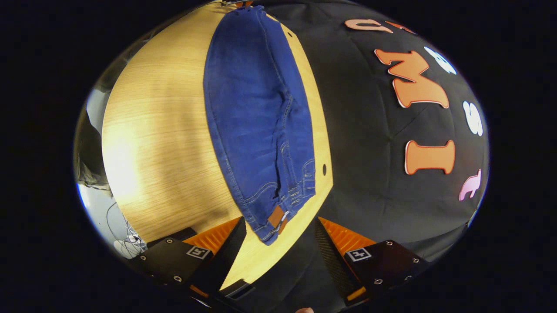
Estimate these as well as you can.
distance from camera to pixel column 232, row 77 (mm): 172
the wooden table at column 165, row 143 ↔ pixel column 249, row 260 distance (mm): 246
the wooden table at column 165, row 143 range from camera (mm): 112
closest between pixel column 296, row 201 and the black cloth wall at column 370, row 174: pixel column 296, row 201
